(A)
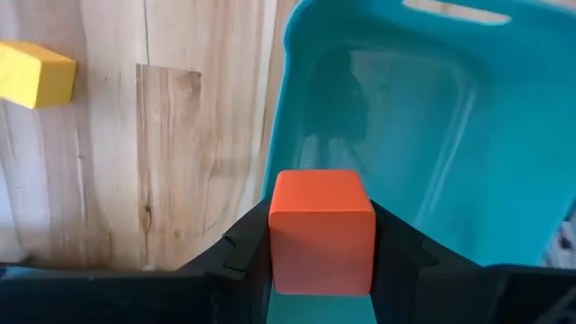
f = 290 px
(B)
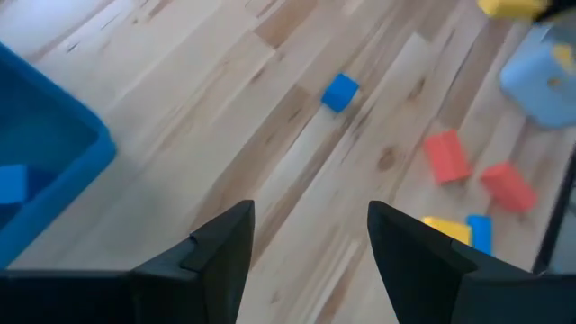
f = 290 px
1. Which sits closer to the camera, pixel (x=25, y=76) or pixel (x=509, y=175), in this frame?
pixel (x=25, y=76)
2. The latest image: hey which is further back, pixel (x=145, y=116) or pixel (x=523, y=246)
pixel (x=523, y=246)
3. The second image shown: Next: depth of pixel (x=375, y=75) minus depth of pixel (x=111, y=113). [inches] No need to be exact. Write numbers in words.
three inches
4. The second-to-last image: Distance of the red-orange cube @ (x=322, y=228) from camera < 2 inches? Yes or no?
no
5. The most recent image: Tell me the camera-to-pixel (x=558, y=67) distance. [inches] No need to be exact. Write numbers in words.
fifteen inches
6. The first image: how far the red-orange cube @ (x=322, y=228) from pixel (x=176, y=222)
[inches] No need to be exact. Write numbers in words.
eight inches
